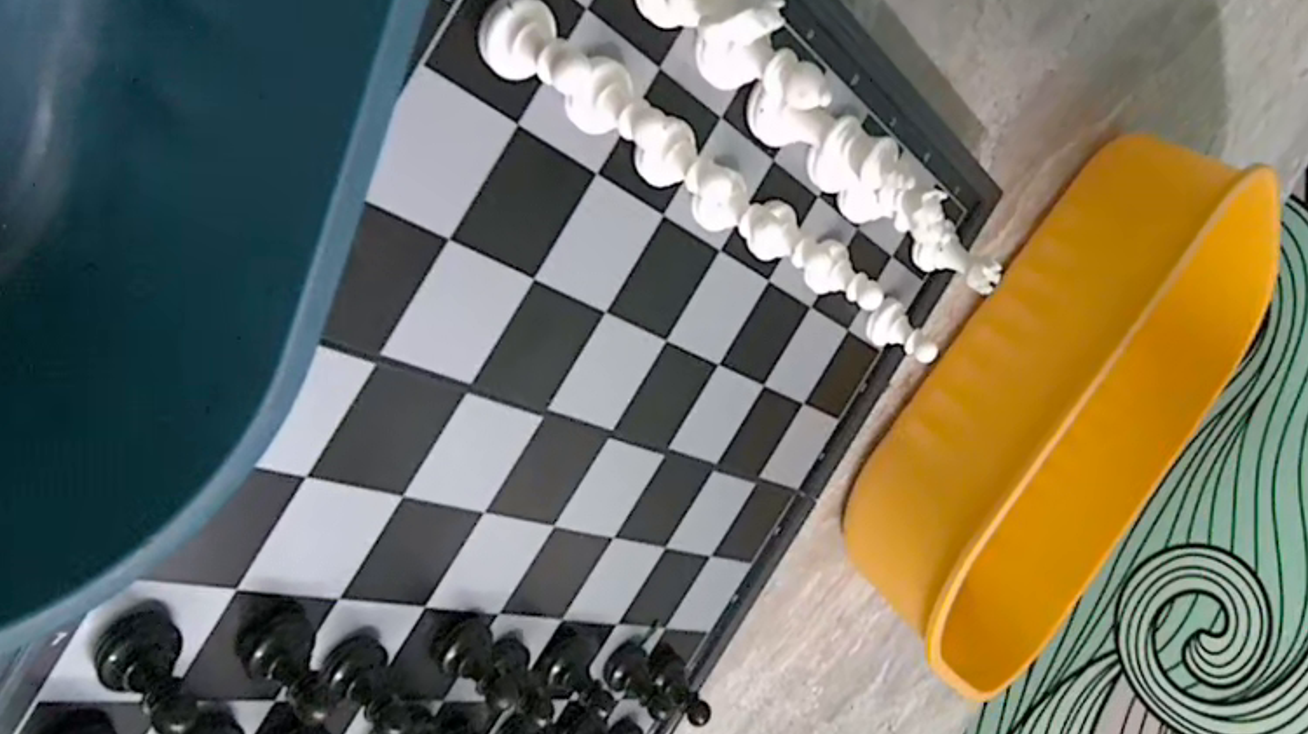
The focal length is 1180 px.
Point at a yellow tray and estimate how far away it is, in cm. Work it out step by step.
Location: (1054, 415)
Edges: (910, 619), (1224, 166)
Span in the image = sqrt((1224 - 910)^2 + (619 - 166)^2) = 551 px
Physical span ≈ 21.4 cm
Distance from the camera = focal length * physical span / span in the image = 1180 * 21.4 / 551 = 45.8 cm
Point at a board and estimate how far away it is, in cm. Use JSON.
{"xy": [555, 452], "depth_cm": 30.8}
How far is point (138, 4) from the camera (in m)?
0.192
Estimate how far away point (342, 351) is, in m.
0.244
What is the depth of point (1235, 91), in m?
0.620
